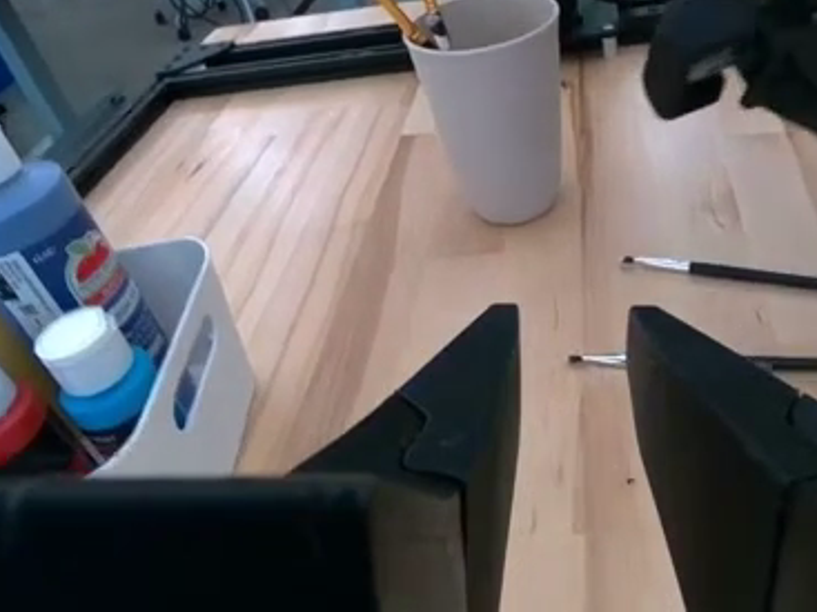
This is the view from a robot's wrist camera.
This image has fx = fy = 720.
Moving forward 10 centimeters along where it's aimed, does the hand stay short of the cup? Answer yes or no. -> Yes
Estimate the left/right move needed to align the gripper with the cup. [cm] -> left by 2
